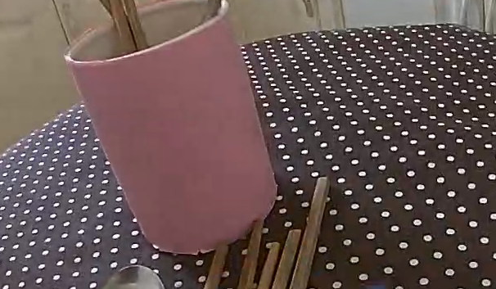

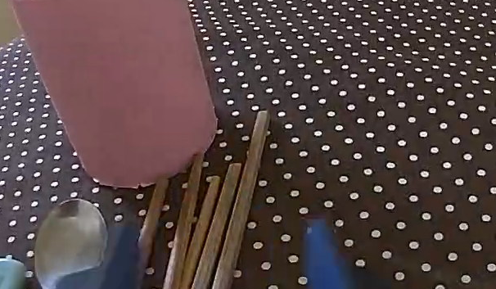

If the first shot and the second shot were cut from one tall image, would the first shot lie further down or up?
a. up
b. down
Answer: a. up
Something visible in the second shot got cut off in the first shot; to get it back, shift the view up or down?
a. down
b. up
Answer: a. down
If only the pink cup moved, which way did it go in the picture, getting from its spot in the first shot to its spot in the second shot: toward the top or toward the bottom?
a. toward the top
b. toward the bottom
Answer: a. toward the top
